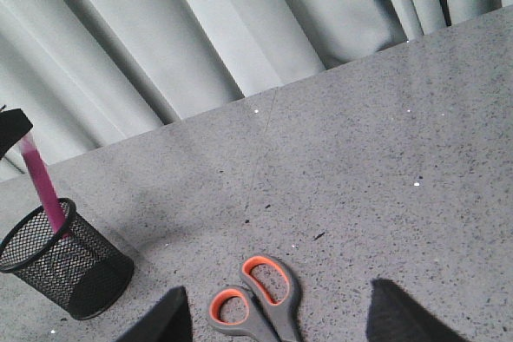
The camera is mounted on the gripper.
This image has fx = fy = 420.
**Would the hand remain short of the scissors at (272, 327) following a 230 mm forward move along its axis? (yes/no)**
No

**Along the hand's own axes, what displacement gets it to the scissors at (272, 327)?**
4 mm left, 135 mm down, 171 mm forward

